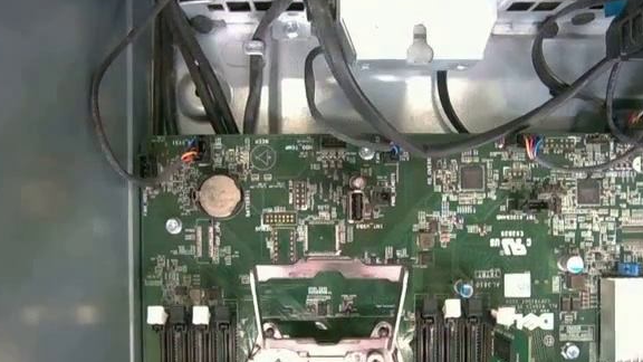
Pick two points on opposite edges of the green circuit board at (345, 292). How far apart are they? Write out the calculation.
True size: about 22.5 cm
Endpoints: (143, 294), (599, 291)
Size in pixels = sqrt((599 - 143)^2 + (294 - 291)^2) = 456 px
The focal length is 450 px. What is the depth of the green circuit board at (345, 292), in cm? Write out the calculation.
Depth = focal length * true size / size in pixels = 450 * 22.5 / 456 = 22.2 cm
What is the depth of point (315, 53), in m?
0.18
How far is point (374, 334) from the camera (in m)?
0.21
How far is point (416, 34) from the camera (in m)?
0.14
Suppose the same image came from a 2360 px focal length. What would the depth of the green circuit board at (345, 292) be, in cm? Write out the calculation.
Depth = focal length * true size / size in pixels = 2360 * 22.5 / 456 = 116.4 cm
